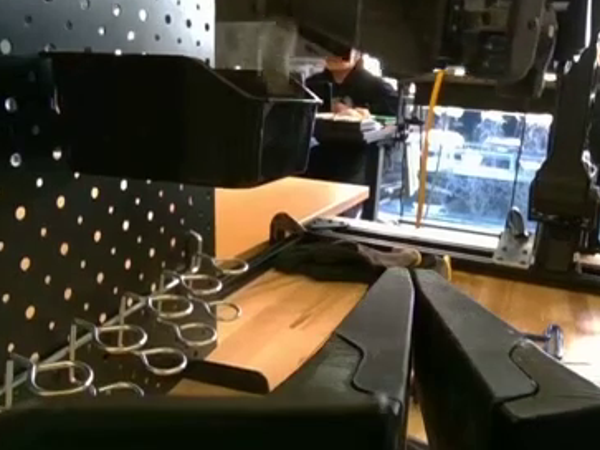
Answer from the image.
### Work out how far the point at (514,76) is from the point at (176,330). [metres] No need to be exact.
0.27 m

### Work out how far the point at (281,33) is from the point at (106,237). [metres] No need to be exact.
0.16 m

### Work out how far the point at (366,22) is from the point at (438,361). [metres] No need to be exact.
0.22 m

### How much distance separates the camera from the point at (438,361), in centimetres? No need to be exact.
8 cm

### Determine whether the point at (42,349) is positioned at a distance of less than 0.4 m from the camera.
yes

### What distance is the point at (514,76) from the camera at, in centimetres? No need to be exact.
24 cm

